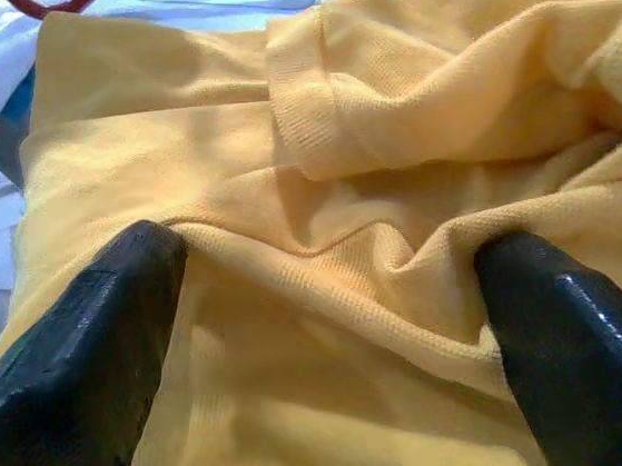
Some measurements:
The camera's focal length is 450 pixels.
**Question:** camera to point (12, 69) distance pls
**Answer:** 479 millimeters

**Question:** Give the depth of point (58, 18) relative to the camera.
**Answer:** 169 millimeters

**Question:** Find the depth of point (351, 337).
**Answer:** 98 millimeters

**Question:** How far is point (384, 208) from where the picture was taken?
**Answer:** 110 millimeters

